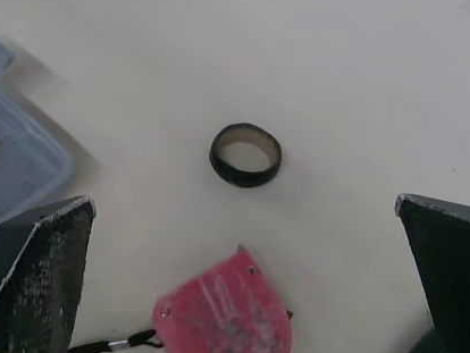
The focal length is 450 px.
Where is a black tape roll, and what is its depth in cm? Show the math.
Location: (246, 133)
Opposite edges: (221, 131), (270, 180)
Span in the image = sqrt((270 - 221)^2 + (180 - 131)^2) = 69 px
Physical span: about 4.4 cm
Distance = focal length * physical span / span in the image = 450 * 4.4 / 69 = 28.7 cm
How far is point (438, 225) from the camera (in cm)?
8.5
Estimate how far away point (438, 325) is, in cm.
8.5
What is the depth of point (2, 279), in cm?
6.1
